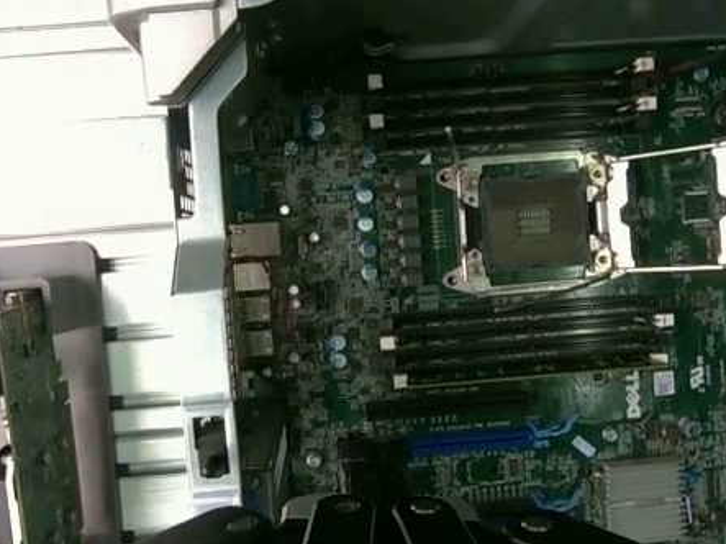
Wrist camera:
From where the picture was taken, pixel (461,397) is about 35 centimetres away.
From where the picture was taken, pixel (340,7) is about 25 centimetres away.
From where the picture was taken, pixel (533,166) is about 36 centimetres away.
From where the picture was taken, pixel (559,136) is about 35 centimetres away.
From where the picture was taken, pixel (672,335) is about 35 centimetres away.
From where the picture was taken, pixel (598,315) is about 36 centimetres away.
